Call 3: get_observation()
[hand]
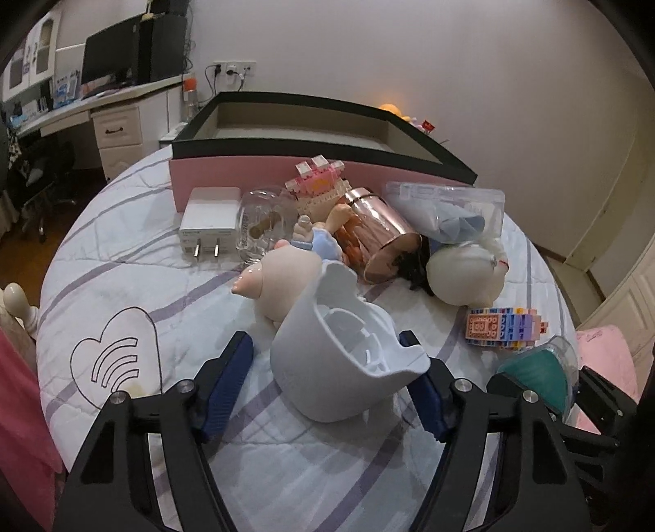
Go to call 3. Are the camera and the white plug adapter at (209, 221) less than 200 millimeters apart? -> yes
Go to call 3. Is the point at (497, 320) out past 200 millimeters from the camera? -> no
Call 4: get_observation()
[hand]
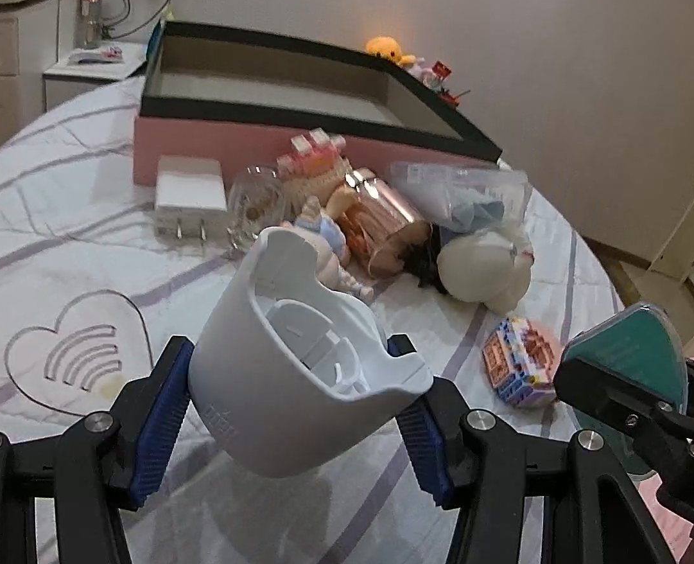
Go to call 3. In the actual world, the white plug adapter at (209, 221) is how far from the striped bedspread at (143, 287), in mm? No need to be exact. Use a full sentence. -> Measured point to point, the white plug adapter at (209, 221) and the striped bedspread at (143, 287) are 58 millimeters apart.
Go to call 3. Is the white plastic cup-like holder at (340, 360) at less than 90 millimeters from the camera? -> yes
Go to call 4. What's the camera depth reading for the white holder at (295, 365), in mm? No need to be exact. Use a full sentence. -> As far as I can tell, the white holder at (295, 365) is 80 millimeters from the camera.
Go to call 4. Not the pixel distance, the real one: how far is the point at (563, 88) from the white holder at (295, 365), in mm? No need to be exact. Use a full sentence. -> distance from the point at (563, 88) to the white holder at (295, 365) is roughly 1988 millimeters
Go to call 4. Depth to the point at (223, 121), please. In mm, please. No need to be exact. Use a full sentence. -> The point at (223, 121) appears at a camera distance of 207 millimeters.
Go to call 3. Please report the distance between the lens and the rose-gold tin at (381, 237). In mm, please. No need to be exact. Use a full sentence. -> Along the camera's viewing axis, the rose-gold tin at (381, 237) is 142 millimeters out.
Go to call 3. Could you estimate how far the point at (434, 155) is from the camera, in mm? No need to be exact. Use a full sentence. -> The distance between the lens and the point at (434, 155) is 270 millimeters.
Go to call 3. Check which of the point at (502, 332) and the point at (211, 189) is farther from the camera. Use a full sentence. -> Of the point at (502, 332) and the point at (211, 189), the one sitting further away is the point at (211, 189).
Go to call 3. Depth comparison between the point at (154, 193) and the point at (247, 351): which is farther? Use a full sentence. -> Of the point at (154, 193) and the point at (247, 351), the one sitting further away is the point at (154, 193).
